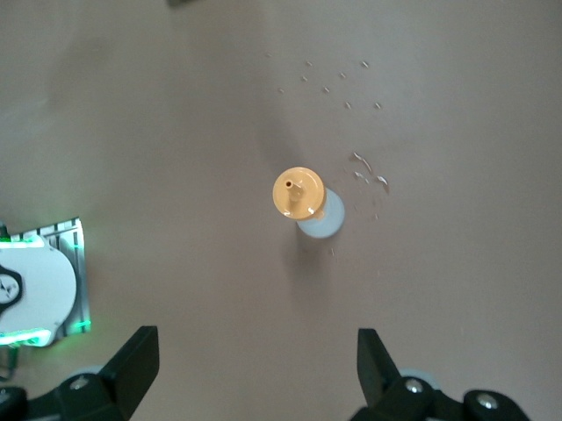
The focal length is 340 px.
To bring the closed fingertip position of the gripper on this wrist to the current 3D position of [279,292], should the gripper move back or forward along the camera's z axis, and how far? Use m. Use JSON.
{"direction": "forward", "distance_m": 0.330}

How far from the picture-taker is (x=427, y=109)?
47.7cm

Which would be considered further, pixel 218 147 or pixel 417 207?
pixel 218 147

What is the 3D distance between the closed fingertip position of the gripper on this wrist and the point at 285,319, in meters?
0.337

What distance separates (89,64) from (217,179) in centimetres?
36.4

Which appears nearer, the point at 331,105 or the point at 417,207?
the point at 417,207

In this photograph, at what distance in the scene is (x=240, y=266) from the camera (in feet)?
1.686

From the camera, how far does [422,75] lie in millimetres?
485

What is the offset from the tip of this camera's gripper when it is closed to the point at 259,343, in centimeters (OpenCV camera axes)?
(-2.4, 13.1, 32.7)

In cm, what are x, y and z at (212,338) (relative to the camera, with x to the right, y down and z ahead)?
(-10.6, 19.1, 50.9)

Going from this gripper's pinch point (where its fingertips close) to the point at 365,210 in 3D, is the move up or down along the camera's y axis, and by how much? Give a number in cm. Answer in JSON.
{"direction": "up", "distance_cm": 6.1}

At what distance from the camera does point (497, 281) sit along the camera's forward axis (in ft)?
1.403

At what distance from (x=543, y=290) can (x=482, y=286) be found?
6.7 centimetres

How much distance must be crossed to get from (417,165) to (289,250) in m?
0.217

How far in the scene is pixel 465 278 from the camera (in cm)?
43.7

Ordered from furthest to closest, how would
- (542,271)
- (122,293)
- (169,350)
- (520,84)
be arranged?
(122,293) > (169,350) > (520,84) > (542,271)

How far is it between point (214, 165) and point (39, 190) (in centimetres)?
35.8

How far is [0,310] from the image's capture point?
468 millimetres

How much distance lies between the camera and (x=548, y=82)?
17.47 inches

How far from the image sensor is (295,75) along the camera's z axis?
20.99 inches

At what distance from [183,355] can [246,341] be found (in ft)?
0.343

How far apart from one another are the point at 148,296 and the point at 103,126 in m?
0.319

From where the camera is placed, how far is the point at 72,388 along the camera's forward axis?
0.102 metres

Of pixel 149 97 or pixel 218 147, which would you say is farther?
pixel 149 97

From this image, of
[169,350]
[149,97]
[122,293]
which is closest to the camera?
[169,350]

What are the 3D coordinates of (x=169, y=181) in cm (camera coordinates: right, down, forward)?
(-19.0, -5.0, 56.4)

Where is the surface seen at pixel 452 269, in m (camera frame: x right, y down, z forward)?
(0.221, 0.076, 0.442)
